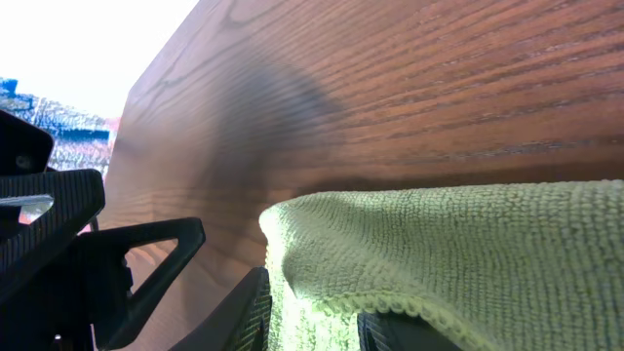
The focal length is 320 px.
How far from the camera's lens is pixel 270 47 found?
0.785 ft

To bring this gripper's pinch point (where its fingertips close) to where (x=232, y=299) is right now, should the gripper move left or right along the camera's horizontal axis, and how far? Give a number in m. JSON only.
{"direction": "left", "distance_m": 0.017}

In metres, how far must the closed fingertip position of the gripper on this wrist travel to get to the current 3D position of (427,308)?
0.039

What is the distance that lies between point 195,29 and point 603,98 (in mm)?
438

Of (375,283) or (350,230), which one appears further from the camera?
(350,230)

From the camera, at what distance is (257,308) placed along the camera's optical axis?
0.252 feet

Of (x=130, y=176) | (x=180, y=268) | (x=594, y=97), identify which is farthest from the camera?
(x=130, y=176)

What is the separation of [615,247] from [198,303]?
235mm

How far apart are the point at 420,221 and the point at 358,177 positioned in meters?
0.047

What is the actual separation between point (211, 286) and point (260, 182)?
0.279ft

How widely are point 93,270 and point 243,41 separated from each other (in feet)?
0.695

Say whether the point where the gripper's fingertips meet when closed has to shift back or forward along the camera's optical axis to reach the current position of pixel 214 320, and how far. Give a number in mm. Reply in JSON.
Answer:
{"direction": "back", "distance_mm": 32}

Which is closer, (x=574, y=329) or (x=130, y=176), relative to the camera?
(x=574, y=329)

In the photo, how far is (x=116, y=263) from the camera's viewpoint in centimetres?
17.9

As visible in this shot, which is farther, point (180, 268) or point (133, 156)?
point (133, 156)

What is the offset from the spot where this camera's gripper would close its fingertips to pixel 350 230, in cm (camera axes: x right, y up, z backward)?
(1.5, 1.5, -1.5)

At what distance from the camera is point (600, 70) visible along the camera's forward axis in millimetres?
86

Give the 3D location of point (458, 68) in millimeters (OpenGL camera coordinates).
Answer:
(56, 40, -118)

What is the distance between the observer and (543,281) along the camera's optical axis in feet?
0.254

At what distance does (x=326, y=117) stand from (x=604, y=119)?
11.3 cm

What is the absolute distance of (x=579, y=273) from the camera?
0.073m

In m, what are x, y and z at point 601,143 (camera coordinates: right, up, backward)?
(0.077, 0.008, -0.083)

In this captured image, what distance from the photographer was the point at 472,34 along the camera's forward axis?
0.384ft

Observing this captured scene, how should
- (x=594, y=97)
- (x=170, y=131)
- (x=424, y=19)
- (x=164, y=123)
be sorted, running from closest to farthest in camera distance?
1. (x=594, y=97)
2. (x=424, y=19)
3. (x=170, y=131)
4. (x=164, y=123)

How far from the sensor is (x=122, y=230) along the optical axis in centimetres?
18.0

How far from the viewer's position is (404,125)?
13.1 cm

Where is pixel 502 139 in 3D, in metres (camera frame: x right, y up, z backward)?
(0.062, 0.011, -0.101)
